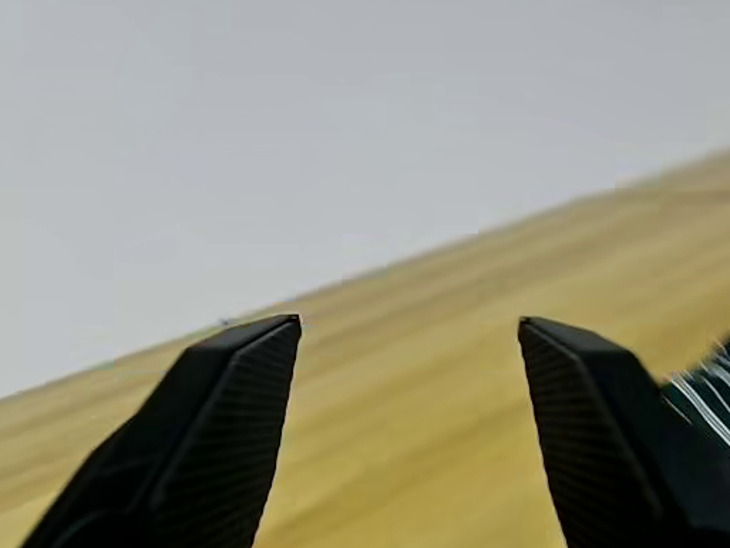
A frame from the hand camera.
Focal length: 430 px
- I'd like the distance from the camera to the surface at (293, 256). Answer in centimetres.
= 68.5
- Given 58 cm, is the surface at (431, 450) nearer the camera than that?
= yes
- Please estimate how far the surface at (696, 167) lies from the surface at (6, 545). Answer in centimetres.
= 114.8
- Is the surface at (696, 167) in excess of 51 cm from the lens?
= yes
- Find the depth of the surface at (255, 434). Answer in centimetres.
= 7.7
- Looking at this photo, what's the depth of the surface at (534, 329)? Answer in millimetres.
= 88
